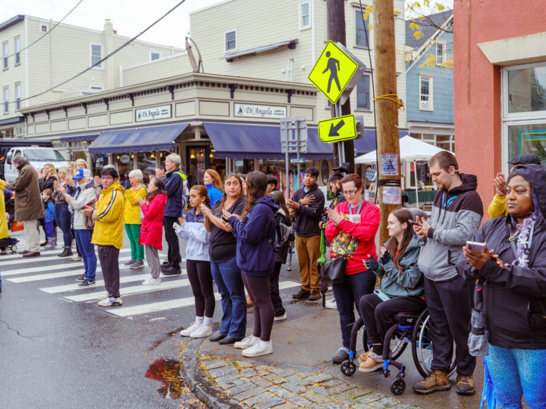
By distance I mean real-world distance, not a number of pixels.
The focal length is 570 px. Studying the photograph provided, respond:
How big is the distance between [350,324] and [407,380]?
0.76m

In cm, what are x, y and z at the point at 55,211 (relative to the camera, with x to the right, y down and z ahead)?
(-489, 16, 1274)

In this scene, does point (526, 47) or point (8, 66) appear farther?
point (8, 66)

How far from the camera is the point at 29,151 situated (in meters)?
23.9

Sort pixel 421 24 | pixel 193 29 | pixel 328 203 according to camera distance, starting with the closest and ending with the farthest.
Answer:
pixel 421 24 < pixel 328 203 < pixel 193 29

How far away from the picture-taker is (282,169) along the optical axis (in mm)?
23590

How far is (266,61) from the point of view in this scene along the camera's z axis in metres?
27.0

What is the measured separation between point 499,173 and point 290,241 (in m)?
3.96

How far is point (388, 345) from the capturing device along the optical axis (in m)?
4.79

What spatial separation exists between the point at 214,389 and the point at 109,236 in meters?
3.49

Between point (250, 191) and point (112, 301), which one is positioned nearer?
point (250, 191)

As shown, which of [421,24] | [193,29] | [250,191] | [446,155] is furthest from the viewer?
[193,29]

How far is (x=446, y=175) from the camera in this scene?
4.58m

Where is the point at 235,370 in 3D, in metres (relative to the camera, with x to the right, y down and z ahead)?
(-0.36, 1.58, 5.44)

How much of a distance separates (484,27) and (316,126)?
17.9 metres

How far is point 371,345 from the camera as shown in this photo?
5198mm

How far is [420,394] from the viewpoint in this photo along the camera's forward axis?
15.5 ft

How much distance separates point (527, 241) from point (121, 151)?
21.1m

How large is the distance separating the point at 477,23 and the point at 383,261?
3361 millimetres

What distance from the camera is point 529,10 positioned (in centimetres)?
623

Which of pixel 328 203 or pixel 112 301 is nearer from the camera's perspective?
pixel 112 301

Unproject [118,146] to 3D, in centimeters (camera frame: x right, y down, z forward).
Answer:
(-621, -233, 2282)

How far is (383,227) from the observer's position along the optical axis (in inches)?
307
